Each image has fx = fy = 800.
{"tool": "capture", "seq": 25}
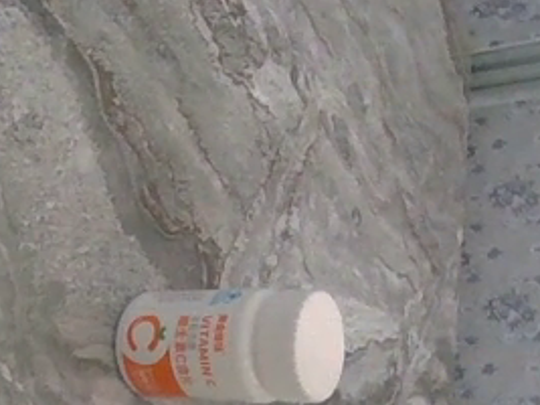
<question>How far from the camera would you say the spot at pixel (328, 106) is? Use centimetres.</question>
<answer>50.7cm or so.</answer>
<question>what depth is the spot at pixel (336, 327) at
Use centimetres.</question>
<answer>I'd say 30.0cm.</answer>
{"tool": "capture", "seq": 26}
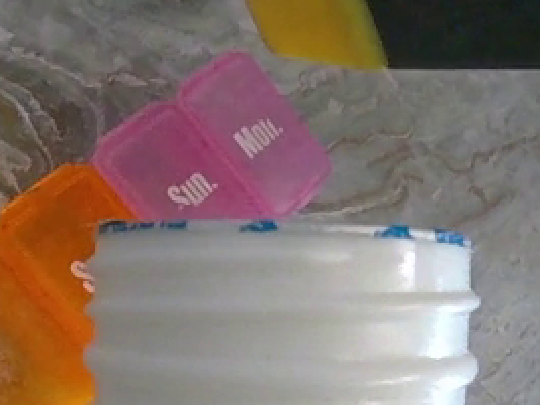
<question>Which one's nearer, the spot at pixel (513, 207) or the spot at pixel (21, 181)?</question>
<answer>The spot at pixel (21, 181) sits closer.</answer>
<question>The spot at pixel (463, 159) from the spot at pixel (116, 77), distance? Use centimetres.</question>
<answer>About 12.7cm, straight-line.</answer>
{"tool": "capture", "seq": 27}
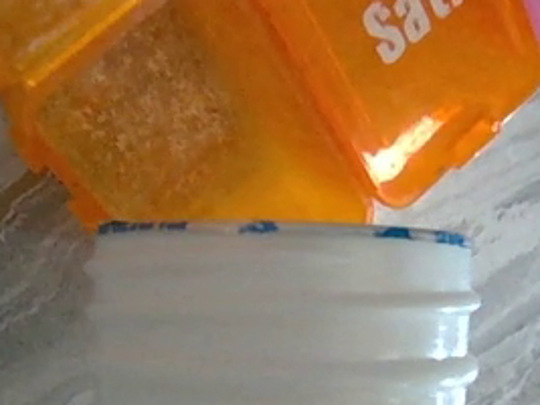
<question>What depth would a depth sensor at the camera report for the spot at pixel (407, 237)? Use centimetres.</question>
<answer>About 6.8cm.</answer>
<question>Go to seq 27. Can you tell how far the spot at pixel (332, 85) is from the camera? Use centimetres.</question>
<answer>Around 9.1cm.</answer>
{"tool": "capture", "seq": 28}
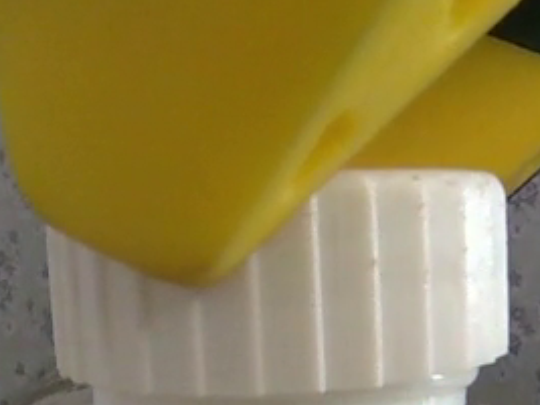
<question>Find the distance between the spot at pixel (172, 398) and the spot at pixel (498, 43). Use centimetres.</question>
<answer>Looks like 8.8cm.</answer>
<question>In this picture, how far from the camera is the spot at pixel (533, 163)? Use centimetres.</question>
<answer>12.2cm.</answer>
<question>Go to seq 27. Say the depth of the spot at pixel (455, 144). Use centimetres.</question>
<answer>Looks like 10.0cm.</answer>
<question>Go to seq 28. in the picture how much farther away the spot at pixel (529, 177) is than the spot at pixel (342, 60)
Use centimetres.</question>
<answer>Estimated 8.8cm.</answer>
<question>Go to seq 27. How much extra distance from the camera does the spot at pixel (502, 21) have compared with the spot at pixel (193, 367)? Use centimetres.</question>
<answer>3.4cm more distance.</answer>
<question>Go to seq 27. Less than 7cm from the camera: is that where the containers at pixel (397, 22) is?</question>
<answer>No</answer>
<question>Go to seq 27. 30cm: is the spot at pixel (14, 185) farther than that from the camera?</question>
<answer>No</answer>
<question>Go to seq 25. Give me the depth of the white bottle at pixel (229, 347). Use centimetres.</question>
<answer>Its depth is about 28.3cm.</answer>
